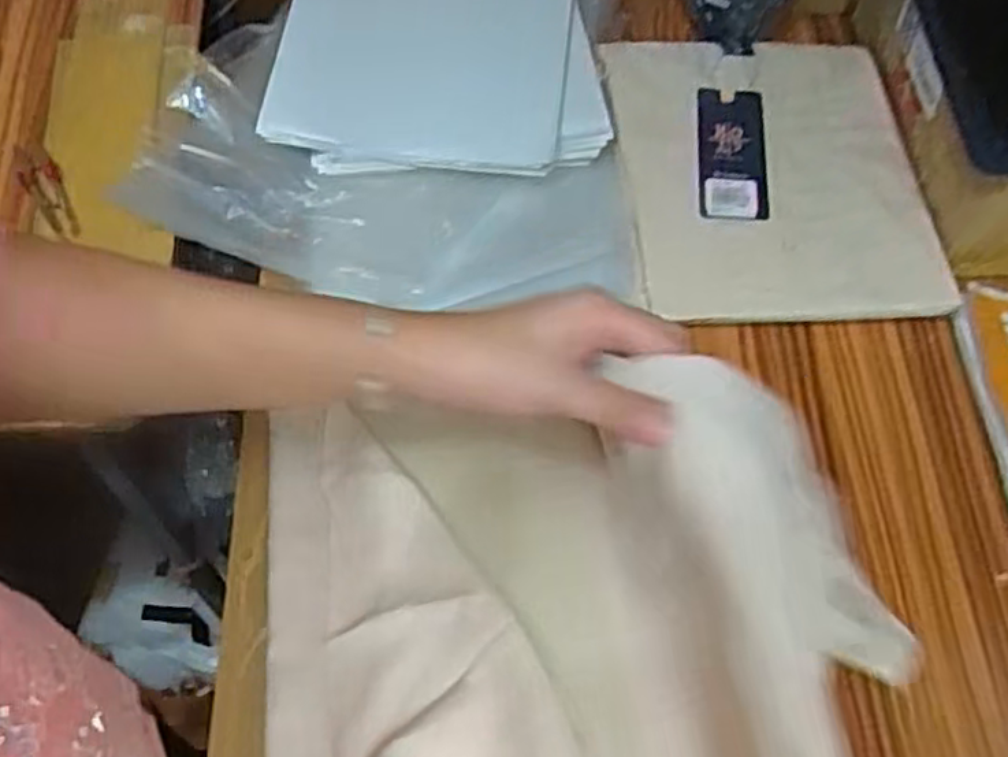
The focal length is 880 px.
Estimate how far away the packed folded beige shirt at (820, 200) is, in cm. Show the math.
Endpoints: (601, 48), (958, 305)
Real size ≈ 31.4 cm
Size in the image = √((958 − 601)² + (305 − 48)²) = 440 px
Distance from the camera = focal length × real size ÷ size in the image = 880 × 31.4 ÷ 440 = 62.8 cm
